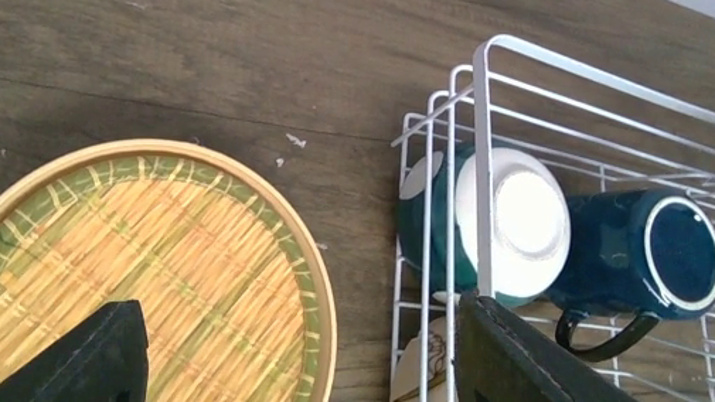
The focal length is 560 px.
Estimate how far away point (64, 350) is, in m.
0.072
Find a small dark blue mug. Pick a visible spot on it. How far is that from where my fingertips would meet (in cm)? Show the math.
Where the fingertips would meet: pixel (300, 331), depth ≈ 9.5 cm
Small dark blue mug: pixel (646, 258), depth ≈ 33.0 cm
Ahead = object depth - fingertip depth = 33.0 - 9.5 = 23.5 cm
Right of the fingertips ≈ 20.9 cm
Down from the fingertips ≈ 4.3 cm
Total distance = √(ahead² + right² + down²) = √(23.5² + 20.9² + 4.3²) = 31.7 cm
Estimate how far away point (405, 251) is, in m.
0.365
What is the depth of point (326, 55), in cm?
40.4
